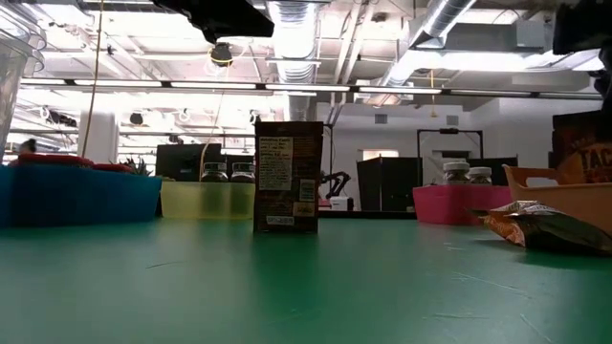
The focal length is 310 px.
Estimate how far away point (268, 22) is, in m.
0.40
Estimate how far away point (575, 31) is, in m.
0.31
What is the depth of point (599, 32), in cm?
30.7
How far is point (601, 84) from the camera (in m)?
0.33
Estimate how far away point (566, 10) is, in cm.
29.9
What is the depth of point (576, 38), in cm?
32.1
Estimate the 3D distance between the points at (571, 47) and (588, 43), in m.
0.01
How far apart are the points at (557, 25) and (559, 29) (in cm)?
0.6
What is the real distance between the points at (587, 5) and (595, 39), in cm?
5.0
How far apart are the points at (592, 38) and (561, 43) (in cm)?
2.4
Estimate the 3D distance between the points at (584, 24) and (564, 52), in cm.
4.8
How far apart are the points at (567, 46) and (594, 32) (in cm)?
3.0
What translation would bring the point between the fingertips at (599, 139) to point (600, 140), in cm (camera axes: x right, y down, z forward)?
1.4, 0.0, 1.4
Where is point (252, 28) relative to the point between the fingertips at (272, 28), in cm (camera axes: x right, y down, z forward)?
-2.3, 0.7, -1.6
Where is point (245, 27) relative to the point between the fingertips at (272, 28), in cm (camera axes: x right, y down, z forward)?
-3.2, 0.7, -1.8
